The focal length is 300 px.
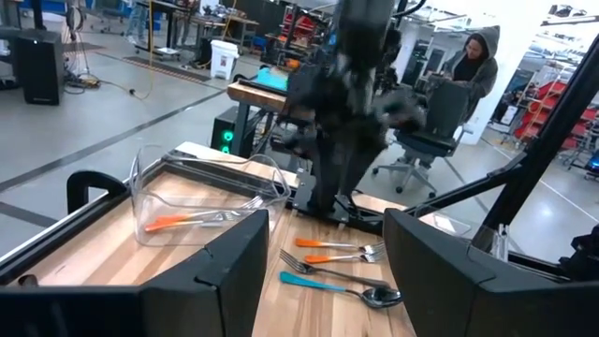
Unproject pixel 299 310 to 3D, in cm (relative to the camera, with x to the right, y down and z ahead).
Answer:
(-0.2, 20.5, 44.4)

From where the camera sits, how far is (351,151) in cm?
35.7

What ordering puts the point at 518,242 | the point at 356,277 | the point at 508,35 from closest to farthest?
the point at 356,277 < the point at 518,242 < the point at 508,35

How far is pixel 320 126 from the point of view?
37.1 centimetres

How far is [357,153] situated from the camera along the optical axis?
0.356m

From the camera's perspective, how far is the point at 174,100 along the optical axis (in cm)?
392.1

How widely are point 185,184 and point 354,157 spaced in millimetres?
442

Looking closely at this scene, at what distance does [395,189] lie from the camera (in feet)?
9.994

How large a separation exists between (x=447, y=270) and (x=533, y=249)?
3.303 meters

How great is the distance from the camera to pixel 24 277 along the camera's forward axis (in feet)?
1.244

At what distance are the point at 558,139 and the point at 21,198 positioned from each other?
7.961 feet

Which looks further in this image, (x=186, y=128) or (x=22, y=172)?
(x=186, y=128)

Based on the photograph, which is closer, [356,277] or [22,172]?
[356,277]

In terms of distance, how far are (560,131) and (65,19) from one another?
5.883 m

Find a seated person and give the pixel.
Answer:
[471, 64]

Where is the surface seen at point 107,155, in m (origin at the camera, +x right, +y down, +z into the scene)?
(-1.554, -0.121, 2.405)

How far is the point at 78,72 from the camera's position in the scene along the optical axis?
369.1cm

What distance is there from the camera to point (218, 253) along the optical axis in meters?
0.071
